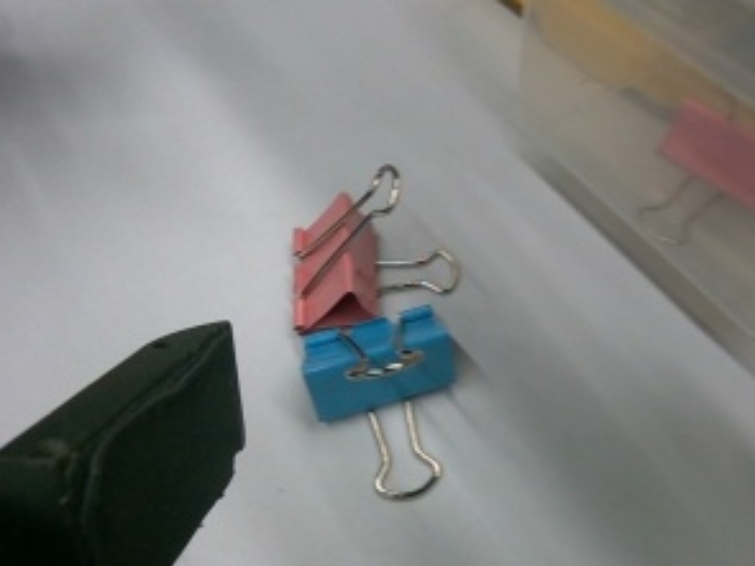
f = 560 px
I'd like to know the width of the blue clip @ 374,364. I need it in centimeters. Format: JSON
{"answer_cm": 2.5}
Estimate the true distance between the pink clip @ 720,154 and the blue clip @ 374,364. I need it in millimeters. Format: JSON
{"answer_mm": 103}
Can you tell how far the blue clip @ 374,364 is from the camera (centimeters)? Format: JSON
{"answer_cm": 15.4}
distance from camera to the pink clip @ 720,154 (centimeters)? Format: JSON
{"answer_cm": 13.2}
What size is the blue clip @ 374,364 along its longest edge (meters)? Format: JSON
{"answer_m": 0.040}
